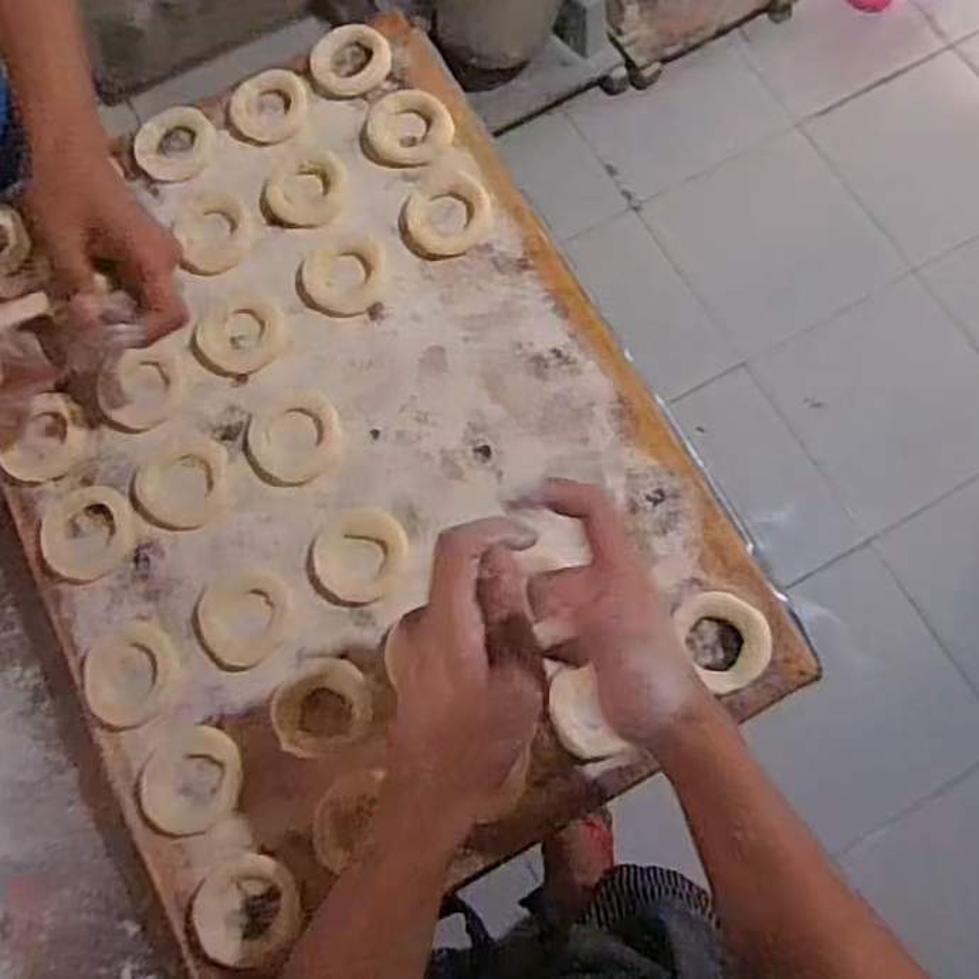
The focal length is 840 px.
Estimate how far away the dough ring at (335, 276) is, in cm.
61.4
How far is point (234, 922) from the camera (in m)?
0.49
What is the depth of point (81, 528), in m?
0.56
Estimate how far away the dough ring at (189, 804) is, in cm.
52.1
